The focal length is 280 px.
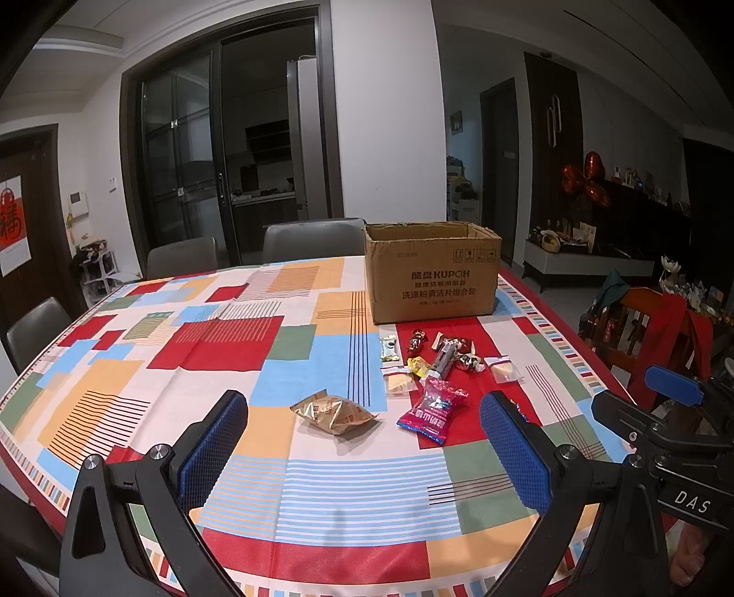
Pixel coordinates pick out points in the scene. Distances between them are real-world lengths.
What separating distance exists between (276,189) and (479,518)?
4080 millimetres

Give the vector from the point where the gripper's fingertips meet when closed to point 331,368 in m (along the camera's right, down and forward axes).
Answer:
(-0.047, 0.049, 0.280)

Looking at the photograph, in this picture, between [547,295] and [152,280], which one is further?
[547,295]

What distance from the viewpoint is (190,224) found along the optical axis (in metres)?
1.630

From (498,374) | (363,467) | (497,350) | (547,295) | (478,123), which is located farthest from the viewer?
(478,123)

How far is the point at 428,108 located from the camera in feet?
4.094

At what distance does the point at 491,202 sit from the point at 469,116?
140.5 cm

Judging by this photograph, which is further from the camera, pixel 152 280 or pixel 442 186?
pixel 442 186

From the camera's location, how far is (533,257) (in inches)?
88.57

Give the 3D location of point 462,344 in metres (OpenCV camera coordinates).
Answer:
(0.153, 0.049, 0.415)

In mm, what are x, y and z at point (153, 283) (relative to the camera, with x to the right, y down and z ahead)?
(-810, -111, 865)

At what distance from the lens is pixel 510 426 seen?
0.272 feet

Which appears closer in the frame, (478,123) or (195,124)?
(195,124)

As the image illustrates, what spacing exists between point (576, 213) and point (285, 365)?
9.845ft

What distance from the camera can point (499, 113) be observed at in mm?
2411

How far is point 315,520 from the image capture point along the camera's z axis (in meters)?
0.208

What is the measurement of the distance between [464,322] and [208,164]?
1.807m

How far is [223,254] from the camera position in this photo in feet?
5.717

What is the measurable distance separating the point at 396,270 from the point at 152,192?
2053mm

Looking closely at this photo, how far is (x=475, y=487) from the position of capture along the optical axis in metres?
0.226

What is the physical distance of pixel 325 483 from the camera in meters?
0.247

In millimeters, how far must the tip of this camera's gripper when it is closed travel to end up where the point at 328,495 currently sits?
181

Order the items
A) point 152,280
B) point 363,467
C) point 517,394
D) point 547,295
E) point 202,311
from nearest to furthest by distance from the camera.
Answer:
1. point 363,467
2. point 517,394
3. point 202,311
4. point 152,280
5. point 547,295

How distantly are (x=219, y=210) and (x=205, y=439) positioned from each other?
1879 millimetres

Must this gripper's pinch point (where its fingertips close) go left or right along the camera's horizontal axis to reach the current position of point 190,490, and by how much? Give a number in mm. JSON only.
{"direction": "left", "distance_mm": 49}

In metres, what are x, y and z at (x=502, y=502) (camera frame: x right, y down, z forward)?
(0.135, 0.184, 0.204)

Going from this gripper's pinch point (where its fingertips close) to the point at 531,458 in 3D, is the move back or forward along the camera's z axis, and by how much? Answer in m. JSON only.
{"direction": "back", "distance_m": 0.065}
